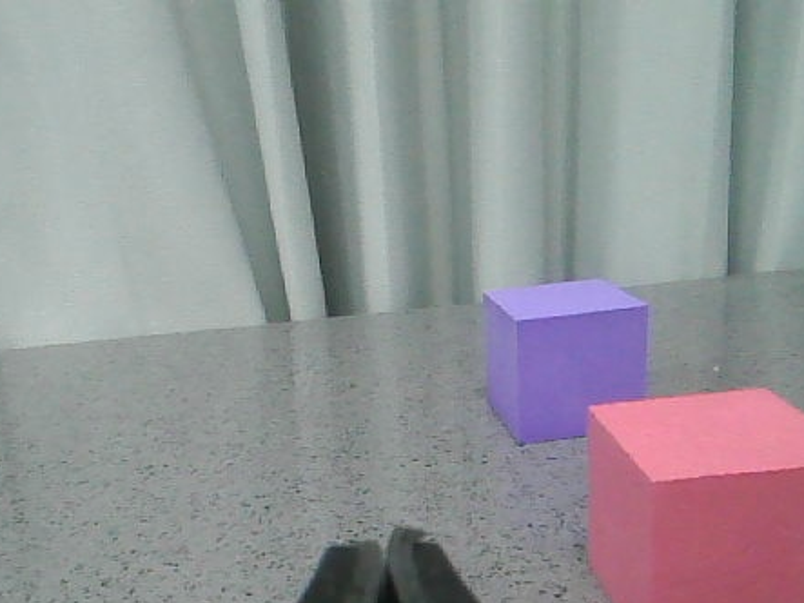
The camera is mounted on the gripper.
1. What width must the gripper clear to close on the purple cube at x=567, y=344? Roughly is fine. Don't use digits.
Eight centimetres
2. Using depth, how far is the pinkish-red cube at x=728, y=500 from the purple cube at x=567, y=344? Roughly is fine. Don't use digits.
Seventeen centimetres
